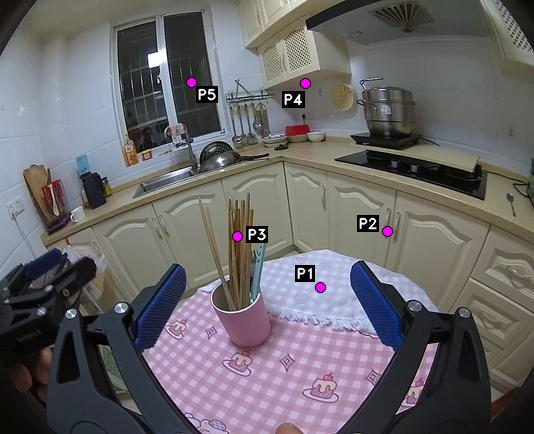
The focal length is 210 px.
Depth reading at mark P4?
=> Approximately 152 centimeters.
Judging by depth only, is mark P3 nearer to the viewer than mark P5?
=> Yes.
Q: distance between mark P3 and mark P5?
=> Approximately 170 centimeters.
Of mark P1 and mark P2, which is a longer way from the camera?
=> Mark P2.
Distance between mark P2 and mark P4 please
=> Approximately 139 centimeters.
